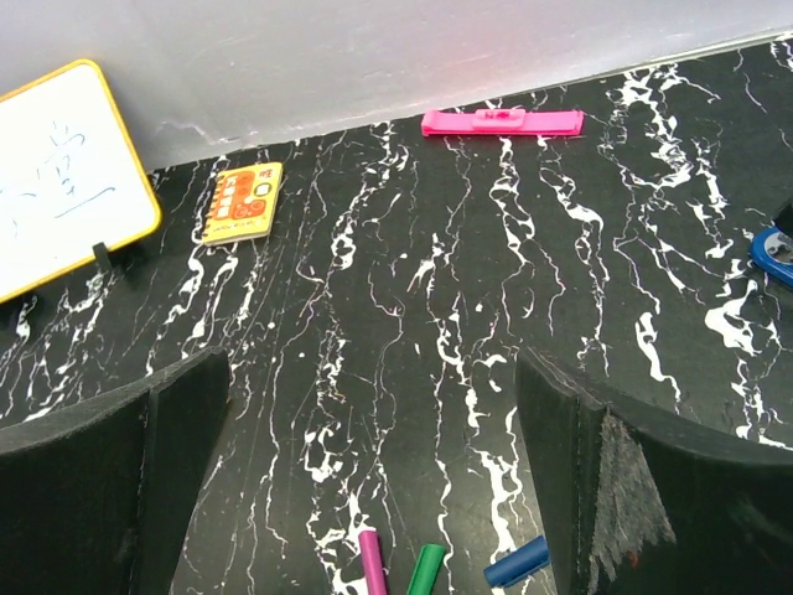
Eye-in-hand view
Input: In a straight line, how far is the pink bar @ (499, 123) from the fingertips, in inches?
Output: approx 15.7 inches
